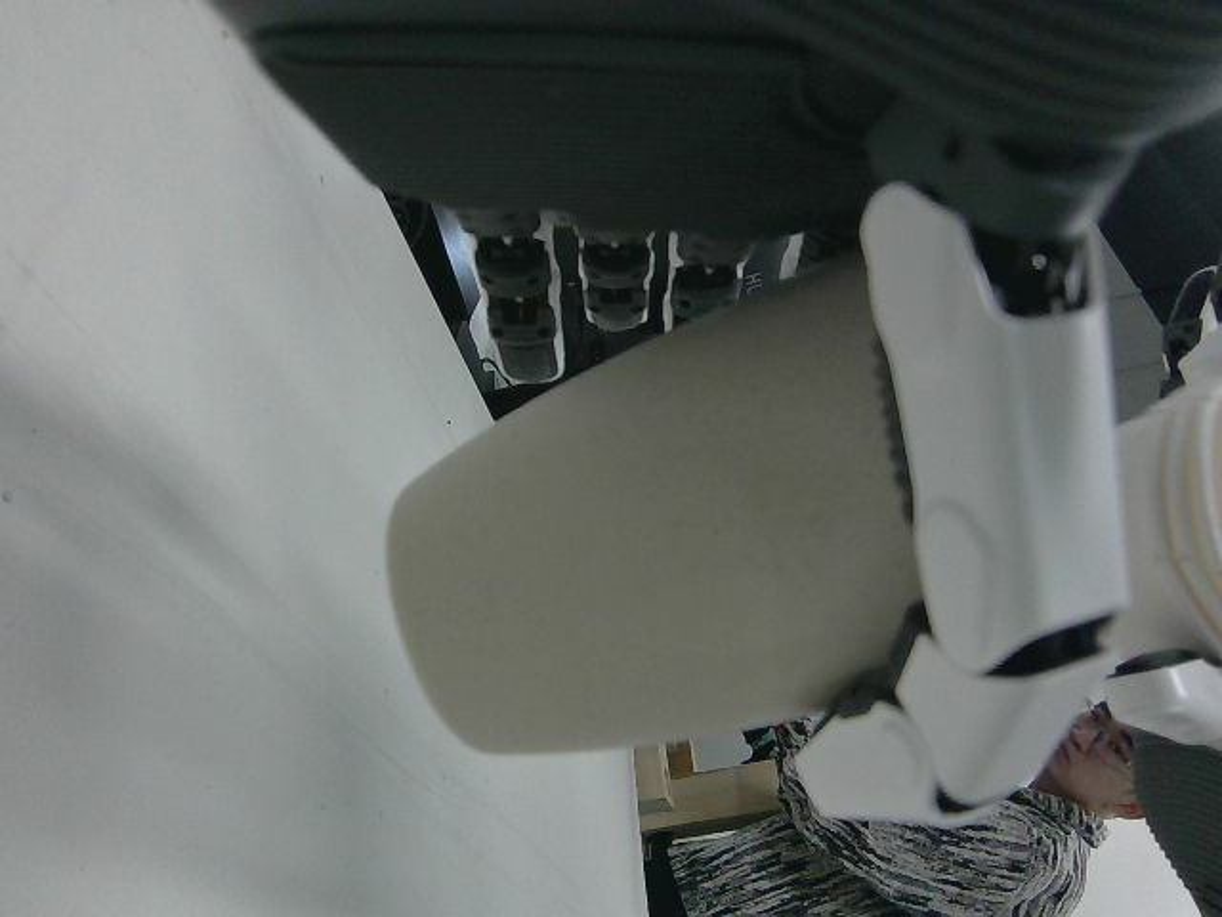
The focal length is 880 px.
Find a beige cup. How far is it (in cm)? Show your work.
Location: (671, 535)
Endpoints: (597, 367), (742, 728)
Apparent span = √((742 − 597)² + (728 − 367)²) = 389 px
True span ≈ 5.4 cm
Depth = focal length × true span ÷ apparent span = 880 × 5.4 ÷ 389 = 12.2 cm
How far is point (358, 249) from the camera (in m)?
0.58
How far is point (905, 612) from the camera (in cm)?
10.3
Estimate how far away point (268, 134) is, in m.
0.48
